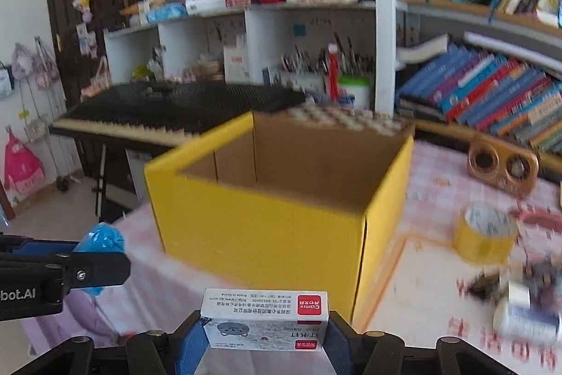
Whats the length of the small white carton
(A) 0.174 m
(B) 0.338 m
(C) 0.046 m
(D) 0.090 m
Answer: (C)
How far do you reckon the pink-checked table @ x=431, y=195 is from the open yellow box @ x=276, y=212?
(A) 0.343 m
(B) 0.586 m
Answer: (A)
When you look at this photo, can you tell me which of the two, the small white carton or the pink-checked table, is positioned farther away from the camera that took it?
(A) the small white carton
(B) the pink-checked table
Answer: (B)
